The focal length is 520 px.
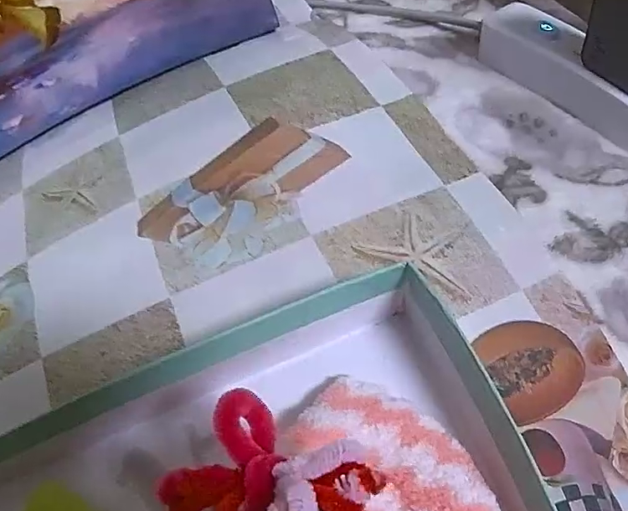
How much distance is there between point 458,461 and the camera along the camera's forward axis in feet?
0.471

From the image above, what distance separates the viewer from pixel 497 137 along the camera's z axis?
0.246 m

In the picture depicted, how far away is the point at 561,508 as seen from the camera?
0.146 m

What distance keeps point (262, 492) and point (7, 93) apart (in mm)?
304

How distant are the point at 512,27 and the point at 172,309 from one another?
0.241 meters

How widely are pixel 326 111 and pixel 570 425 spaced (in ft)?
0.619

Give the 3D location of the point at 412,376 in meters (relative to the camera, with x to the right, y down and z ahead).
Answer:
(0.035, 0.042, 0.178)

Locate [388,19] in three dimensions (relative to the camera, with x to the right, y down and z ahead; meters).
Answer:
(0.052, -0.163, 0.323)

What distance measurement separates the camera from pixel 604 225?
0.211m

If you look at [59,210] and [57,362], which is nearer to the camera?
[57,362]

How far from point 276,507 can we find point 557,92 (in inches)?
10.15

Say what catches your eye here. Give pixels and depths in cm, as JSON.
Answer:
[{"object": "power strip", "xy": [572, 60], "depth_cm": 24.2}]

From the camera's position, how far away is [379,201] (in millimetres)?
229

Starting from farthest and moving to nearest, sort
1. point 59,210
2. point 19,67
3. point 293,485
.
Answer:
1. point 19,67
2. point 59,210
3. point 293,485

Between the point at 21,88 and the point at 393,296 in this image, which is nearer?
the point at 393,296

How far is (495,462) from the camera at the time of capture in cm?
14.5

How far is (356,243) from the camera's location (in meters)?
0.217

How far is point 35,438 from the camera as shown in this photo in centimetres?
16.1
